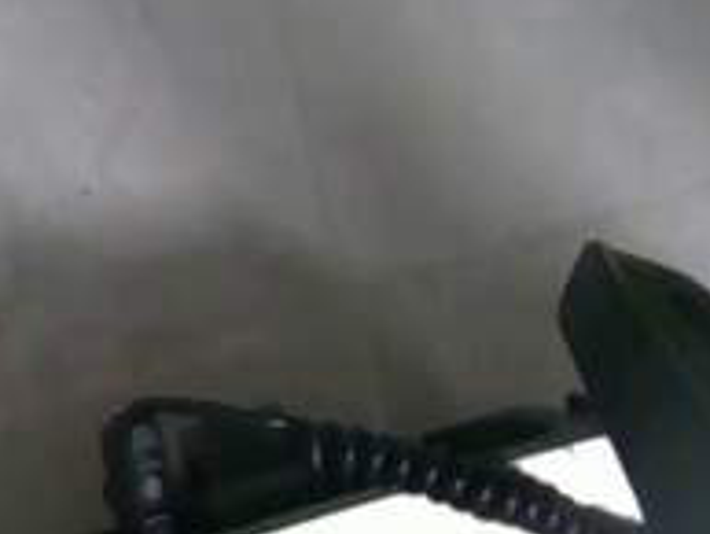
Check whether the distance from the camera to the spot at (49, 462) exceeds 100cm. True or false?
false

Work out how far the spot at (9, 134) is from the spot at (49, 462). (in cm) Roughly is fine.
Best guess: 18cm.

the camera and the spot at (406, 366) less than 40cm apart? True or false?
false

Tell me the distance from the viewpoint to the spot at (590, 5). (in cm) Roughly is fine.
That's 73cm.

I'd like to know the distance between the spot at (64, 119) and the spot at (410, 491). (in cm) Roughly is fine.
Estimated: 30cm.

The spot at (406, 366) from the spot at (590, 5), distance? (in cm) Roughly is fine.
Straight line: 22cm.

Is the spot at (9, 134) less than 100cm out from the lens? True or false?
true

